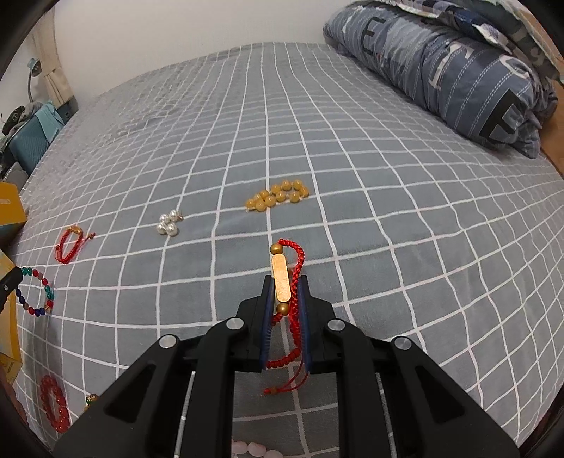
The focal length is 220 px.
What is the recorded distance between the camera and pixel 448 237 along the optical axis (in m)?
0.171

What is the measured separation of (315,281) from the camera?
158mm

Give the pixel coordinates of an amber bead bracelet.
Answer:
[278, 196]

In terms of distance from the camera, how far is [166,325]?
137mm

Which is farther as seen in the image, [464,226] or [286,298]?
[464,226]

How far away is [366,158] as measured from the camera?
0.818ft

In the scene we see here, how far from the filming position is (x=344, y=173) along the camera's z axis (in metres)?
0.231

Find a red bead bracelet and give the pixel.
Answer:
[54, 408]

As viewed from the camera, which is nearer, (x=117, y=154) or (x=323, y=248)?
(x=323, y=248)

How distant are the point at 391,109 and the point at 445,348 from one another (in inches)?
17.79

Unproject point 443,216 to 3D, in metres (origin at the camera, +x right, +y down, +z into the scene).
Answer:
(0.163, -0.013, 0.185)

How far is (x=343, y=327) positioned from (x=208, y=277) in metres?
0.123

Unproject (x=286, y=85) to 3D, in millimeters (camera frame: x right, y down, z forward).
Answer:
(-4, -380, 481)

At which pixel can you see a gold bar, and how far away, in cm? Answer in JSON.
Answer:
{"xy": [282, 278], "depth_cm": 11.8}

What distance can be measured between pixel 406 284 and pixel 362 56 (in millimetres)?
761

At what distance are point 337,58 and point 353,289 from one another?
0.856m

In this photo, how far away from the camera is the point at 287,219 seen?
19.4 centimetres

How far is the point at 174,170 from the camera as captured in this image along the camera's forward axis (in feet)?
0.845

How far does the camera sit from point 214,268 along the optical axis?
16.6 cm
